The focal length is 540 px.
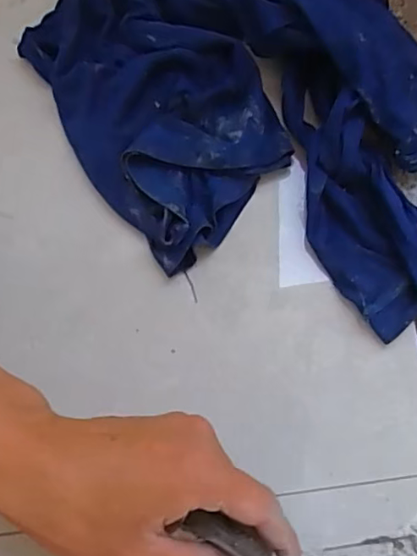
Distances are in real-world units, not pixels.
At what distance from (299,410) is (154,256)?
0.141m

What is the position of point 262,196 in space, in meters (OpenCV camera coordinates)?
(0.039, -0.057, 0.384)

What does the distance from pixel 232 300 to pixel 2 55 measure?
0.879 ft

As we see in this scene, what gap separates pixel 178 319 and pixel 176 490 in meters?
0.140

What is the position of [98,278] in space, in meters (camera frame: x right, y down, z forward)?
(-0.074, 0.000, 0.382)

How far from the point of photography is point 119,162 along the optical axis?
1.247 ft

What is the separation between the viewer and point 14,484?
9.83 inches

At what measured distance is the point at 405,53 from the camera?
13.45 inches

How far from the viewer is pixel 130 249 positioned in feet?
1.258

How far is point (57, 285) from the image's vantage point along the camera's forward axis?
384mm

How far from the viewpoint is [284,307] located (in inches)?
14.26

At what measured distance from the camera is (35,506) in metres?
0.249

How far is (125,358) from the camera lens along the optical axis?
36.6 centimetres

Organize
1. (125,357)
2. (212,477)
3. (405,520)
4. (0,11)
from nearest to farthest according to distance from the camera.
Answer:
1. (212,477)
2. (405,520)
3. (125,357)
4. (0,11)

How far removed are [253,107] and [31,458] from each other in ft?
0.858

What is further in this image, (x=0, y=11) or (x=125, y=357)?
(x=0, y=11)

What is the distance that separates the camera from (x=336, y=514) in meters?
0.322

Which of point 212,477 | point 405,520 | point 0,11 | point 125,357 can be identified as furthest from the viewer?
point 0,11

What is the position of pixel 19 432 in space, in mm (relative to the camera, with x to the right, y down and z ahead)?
(-86, 71, 257)

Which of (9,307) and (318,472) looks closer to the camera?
(318,472)

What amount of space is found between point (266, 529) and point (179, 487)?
0.174ft

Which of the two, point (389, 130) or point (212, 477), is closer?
point (212, 477)

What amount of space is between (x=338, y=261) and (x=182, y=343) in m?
0.117
